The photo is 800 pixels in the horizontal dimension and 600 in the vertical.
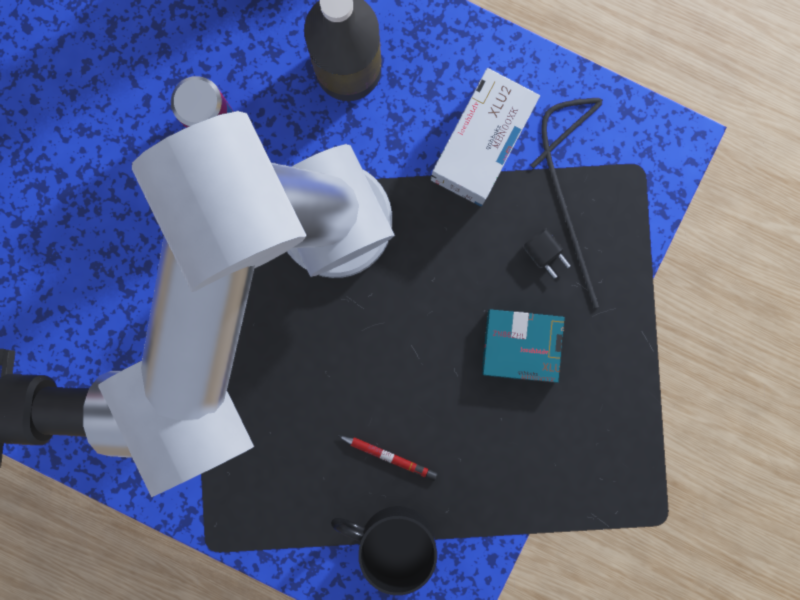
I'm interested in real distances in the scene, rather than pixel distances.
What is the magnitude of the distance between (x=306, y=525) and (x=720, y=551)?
103.6 centimetres

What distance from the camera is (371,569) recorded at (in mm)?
1533

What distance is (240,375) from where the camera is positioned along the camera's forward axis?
1.563 m

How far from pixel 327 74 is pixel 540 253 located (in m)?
0.312

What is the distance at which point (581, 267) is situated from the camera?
1562 mm

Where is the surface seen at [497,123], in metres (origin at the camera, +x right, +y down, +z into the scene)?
(0.105, -0.190, 1.493)

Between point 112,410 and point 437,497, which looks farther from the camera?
point 437,497

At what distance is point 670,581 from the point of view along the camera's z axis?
2346mm

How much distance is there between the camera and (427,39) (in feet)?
5.177

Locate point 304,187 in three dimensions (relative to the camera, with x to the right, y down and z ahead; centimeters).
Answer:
(-8.2, -9.7, 119.3)

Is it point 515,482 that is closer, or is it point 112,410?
point 112,410

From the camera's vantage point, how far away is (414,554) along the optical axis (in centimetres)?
155.2

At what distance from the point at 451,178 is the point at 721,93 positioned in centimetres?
103.9

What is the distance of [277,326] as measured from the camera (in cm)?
156.5

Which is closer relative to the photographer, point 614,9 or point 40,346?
point 40,346

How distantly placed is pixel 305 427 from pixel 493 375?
0.220 metres

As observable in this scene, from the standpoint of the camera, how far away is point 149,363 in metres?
1.128
